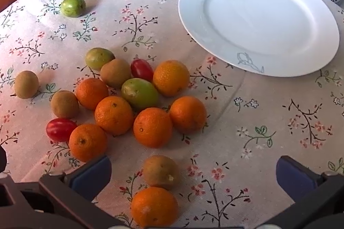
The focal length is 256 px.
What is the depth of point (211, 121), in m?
0.23
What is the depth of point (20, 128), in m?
0.21
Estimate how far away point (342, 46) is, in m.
0.28
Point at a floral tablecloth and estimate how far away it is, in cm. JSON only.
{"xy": [300, 127], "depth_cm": 22.7}
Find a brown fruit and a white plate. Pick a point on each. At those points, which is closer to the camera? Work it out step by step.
Brown fruit: at (161, 171), depth ~ 17.4 cm
White plate: at (258, 21), depth ~ 29.3 cm
Comparison: 17.4 < 29.3
Closer: brown fruit
